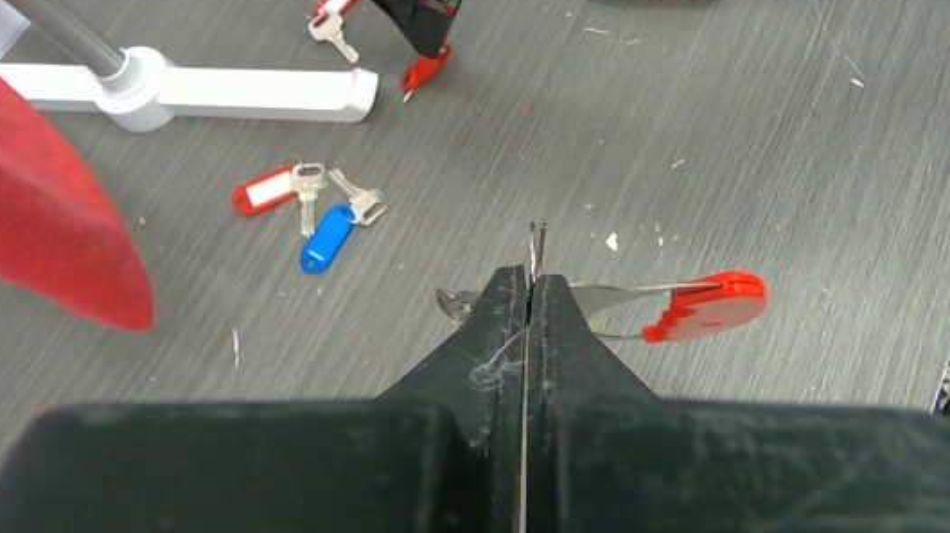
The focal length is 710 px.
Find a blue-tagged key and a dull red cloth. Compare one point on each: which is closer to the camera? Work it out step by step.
Blue-tagged key: pixel (336, 225), depth ≈ 44.8 cm
Dull red cloth: pixel (40, 225), depth ≈ 26.5 cm
Depths: 26.5 < 44.8
Answer: dull red cloth
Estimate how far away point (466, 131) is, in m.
0.47
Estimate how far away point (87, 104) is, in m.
0.51
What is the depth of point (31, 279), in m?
0.27
